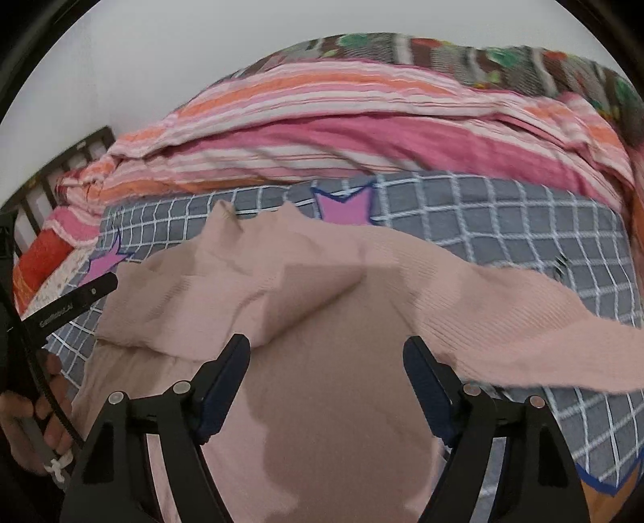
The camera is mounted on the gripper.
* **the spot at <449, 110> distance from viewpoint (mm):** 226
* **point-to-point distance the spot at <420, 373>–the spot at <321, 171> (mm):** 285
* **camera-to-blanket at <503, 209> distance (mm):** 218
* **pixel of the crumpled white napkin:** No crumpled white napkin in this image.
